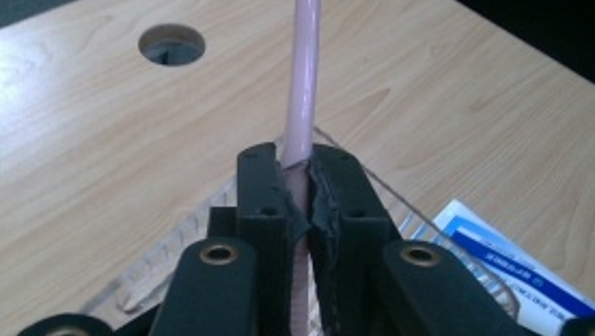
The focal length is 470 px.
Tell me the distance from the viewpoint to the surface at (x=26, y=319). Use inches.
8 inches.

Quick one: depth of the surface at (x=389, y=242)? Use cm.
9 centimeters.

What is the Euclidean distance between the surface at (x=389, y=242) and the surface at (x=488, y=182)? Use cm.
25 centimeters.

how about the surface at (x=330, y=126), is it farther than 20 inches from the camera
No.

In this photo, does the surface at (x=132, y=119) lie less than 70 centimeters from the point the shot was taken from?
Yes.

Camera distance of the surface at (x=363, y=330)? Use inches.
3 inches.

